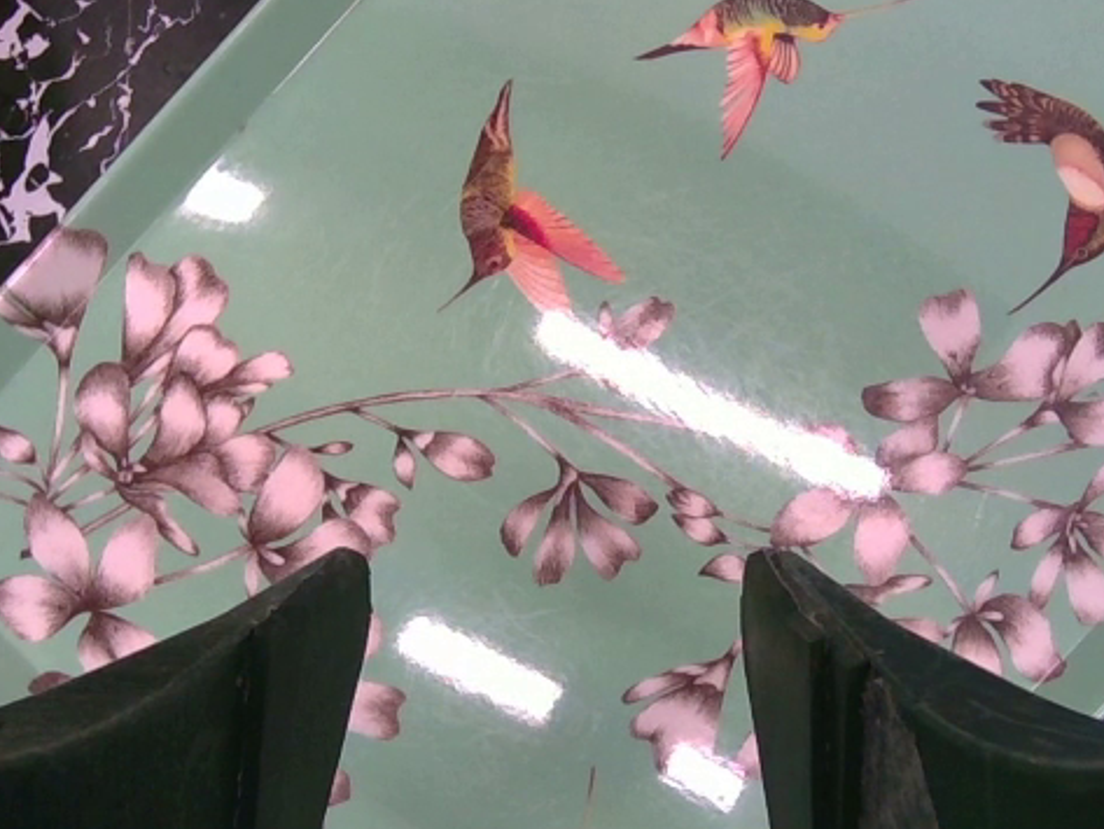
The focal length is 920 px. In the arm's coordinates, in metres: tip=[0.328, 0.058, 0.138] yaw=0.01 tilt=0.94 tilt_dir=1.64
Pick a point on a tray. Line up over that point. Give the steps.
Tray: at (834, 197)
Going straight down, the gripper lands at: (599, 544)
Error right in the image: about 0.069 m
Error up in the image: about 0.099 m
Image right, in the arm's axes = (cos(yaw), sin(yaw)) = (cos(0.01), sin(0.01)) = (1.000, 0.010)
Image up, in the arm's axes = (-sin(yaw), cos(yaw)) = (-0.010, 1.000)
Move = error right * image right + error up * image up = 0.069 * (1.000, 0.010) + 0.099 * (-0.010, 1.000) = (0.068, 0.100) m
Goal = tip + move = (0.328, 0.058) + (0.068, 0.100) = (0.396, 0.158) m
Length of the move = sqrt(0.068^2 + 0.100^2) = 0.121 m
Lined up already (within 0.02 m)? 0.121 >= 0.02, so no
